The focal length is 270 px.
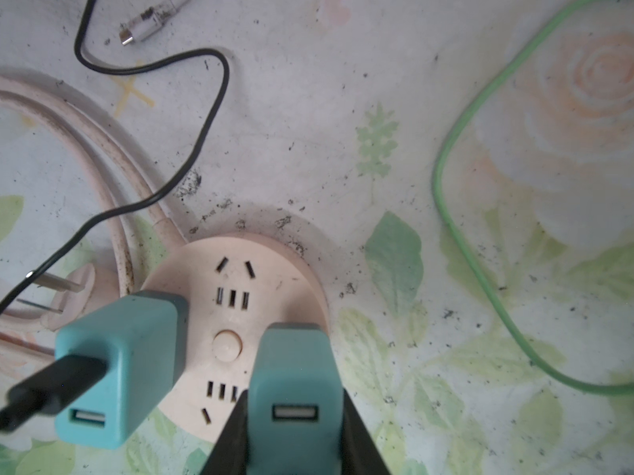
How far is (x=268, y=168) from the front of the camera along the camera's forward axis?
5.79 inches

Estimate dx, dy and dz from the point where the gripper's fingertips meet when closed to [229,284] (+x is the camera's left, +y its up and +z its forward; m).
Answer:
(0.032, 0.034, 0.031)

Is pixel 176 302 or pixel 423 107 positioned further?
pixel 423 107

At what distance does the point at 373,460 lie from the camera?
2.36 inches

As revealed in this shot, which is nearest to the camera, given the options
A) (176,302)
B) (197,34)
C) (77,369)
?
(77,369)

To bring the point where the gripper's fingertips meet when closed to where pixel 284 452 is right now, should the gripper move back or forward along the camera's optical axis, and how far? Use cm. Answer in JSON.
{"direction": "back", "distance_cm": 2.6}

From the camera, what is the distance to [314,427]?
6.7 centimetres

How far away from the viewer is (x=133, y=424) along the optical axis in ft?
0.26

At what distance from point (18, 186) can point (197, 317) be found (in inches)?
5.53

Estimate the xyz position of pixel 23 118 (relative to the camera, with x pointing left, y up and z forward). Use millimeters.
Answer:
(171, 66, 144)

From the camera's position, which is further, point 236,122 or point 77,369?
point 236,122

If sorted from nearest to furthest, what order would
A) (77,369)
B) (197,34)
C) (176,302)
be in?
(77,369)
(176,302)
(197,34)

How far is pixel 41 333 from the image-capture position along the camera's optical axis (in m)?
0.15

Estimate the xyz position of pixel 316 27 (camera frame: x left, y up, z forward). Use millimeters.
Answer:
(1, 101, 143)

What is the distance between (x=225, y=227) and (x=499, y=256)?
150 millimetres

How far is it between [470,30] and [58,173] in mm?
235

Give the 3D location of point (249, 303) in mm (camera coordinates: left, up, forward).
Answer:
(33, -30, 123)

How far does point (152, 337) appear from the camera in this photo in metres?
0.09

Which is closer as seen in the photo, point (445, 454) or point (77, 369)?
point (77, 369)

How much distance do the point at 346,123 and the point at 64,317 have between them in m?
0.17

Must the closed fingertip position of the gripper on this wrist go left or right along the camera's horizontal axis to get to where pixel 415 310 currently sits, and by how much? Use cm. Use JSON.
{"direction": "right", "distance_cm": 6.4}

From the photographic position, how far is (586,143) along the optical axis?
0.483 feet

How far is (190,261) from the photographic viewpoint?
120mm

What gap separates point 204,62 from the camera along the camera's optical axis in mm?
143

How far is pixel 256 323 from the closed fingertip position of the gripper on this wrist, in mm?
41

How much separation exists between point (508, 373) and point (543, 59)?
0.15 m

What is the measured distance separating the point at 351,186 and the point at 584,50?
123 mm
